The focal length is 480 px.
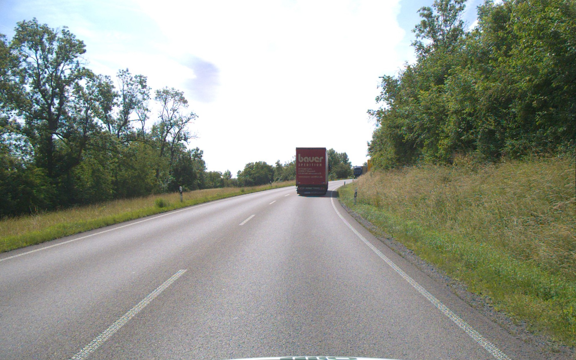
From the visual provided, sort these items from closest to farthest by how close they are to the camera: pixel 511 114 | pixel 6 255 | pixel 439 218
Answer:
pixel 6 255, pixel 439 218, pixel 511 114

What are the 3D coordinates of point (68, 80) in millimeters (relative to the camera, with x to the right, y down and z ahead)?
(-27527, -11350, 59562)

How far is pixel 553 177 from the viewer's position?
10.7 m

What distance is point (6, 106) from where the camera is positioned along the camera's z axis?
43.5 metres

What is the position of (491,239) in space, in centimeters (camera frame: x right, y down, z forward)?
(440, 132, 1072)

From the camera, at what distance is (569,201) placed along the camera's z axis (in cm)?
858

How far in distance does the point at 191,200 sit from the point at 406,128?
1431 cm

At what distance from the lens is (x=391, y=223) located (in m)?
15.5

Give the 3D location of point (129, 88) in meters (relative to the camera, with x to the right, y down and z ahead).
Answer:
(-26.09, -13.55, 77.54)

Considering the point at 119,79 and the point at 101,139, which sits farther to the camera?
the point at 119,79

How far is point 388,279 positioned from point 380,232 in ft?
21.4

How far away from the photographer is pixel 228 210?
2273cm

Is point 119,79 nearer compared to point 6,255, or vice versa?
point 6,255

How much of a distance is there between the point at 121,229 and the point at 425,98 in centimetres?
1816

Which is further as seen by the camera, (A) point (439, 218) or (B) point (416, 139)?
(B) point (416, 139)

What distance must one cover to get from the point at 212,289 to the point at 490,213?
775cm

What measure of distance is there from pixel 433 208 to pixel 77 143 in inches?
2000

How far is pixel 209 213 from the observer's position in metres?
20.6

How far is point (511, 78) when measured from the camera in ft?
51.4

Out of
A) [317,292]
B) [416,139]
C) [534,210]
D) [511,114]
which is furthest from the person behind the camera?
[416,139]

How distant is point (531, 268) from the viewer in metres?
7.48

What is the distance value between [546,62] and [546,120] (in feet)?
5.95

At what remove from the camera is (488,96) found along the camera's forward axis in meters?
17.6
